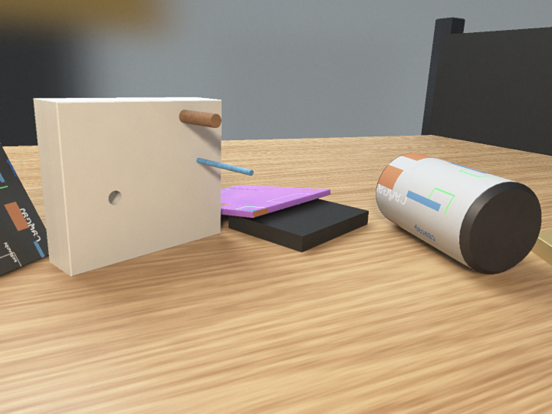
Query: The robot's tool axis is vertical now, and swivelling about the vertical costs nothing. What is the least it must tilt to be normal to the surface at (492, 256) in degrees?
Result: ~90 degrees
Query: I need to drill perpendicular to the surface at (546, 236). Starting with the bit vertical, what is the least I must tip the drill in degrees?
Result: ~1 degree
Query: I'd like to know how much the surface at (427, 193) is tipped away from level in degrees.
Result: ~64 degrees
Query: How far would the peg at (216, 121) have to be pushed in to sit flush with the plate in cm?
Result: ~3.4 cm
